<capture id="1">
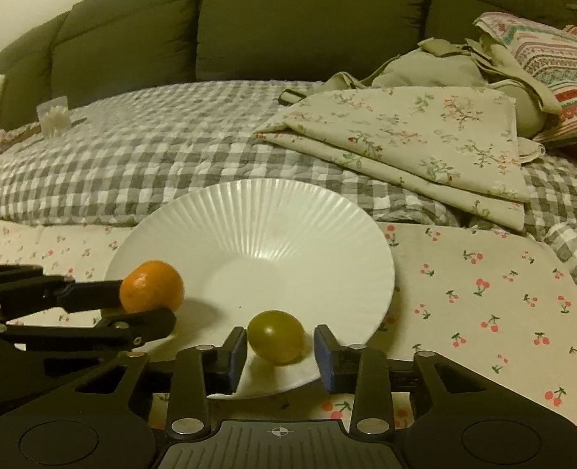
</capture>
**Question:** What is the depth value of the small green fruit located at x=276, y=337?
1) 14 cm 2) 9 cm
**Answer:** 1) 14 cm

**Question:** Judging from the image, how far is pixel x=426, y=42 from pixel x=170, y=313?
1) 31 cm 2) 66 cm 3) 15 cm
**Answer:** 2) 66 cm

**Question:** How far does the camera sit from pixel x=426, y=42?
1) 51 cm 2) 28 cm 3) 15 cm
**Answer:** 1) 51 cm

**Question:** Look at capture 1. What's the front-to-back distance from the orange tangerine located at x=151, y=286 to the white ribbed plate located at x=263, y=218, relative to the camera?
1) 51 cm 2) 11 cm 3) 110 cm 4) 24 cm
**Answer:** 2) 11 cm

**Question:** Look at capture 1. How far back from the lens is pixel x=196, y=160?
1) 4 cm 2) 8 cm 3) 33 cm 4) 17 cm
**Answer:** 3) 33 cm

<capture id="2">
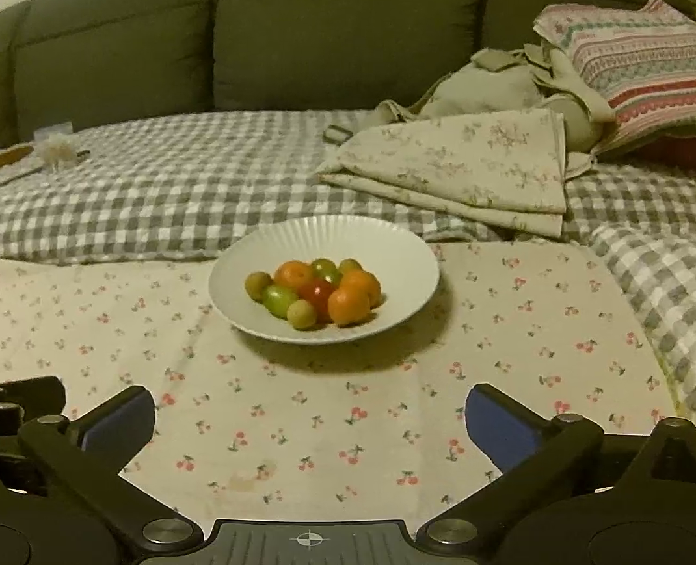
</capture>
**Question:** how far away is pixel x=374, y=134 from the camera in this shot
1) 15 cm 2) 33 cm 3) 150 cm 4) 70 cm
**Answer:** 4) 70 cm

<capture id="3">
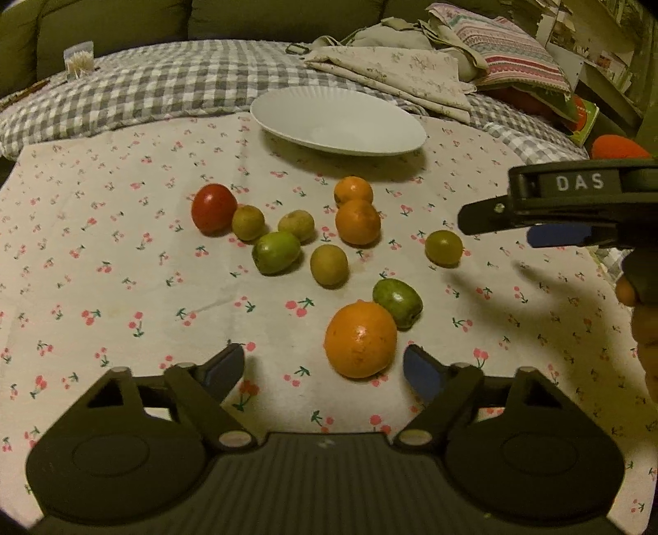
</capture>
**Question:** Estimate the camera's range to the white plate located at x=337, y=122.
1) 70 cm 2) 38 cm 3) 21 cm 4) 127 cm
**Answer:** 2) 38 cm

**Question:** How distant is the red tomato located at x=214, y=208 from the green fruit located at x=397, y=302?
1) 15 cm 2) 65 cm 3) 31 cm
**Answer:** 1) 15 cm

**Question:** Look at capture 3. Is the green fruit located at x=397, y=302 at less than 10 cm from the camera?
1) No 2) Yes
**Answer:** 1) No

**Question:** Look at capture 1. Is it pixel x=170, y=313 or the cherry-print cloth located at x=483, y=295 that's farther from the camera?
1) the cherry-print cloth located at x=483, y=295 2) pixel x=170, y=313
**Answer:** 1) the cherry-print cloth located at x=483, y=295

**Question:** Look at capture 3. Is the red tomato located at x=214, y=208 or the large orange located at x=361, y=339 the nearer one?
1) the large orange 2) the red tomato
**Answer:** 1) the large orange

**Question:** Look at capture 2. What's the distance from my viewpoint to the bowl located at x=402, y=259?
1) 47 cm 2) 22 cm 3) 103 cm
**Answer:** 1) 47 cm

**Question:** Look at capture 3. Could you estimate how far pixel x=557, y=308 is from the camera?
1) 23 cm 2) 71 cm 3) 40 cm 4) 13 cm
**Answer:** 1) 23 cm

